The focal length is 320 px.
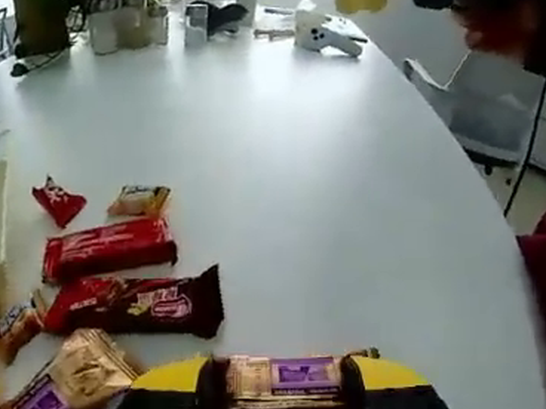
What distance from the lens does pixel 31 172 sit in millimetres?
220

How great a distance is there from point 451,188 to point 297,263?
0.179 m

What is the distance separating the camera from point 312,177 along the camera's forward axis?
24.3cm

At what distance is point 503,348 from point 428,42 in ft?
7.404

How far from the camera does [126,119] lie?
29.9cm

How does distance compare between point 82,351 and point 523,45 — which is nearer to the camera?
point 82,351

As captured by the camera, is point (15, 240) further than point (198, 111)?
No

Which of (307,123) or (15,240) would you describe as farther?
(307,123)

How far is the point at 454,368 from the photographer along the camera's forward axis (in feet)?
0.417

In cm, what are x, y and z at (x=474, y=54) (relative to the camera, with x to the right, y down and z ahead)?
(64.8, -50.6, 77.8)

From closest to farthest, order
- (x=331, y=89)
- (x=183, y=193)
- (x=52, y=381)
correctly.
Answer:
(x=52, y=381) → (x=183, y=193) → (x=331, y=89)

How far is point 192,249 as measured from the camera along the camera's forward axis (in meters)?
0.176

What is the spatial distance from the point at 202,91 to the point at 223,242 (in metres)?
0.256

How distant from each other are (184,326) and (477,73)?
1.117 meters

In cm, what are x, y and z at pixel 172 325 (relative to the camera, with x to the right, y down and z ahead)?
(-4.6, 5.4, 12.8)

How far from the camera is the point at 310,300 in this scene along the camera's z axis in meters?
0.158

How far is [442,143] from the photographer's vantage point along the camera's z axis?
13.20 inches

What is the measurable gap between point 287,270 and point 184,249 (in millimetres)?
61

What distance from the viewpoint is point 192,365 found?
0.099 metres

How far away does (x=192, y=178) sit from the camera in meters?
0.228

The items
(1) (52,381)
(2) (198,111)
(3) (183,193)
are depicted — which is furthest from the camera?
(2) (198,111)

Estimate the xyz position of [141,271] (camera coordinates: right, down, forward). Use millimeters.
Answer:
(-73, 37, 159)

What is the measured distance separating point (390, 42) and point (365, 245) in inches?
85.14
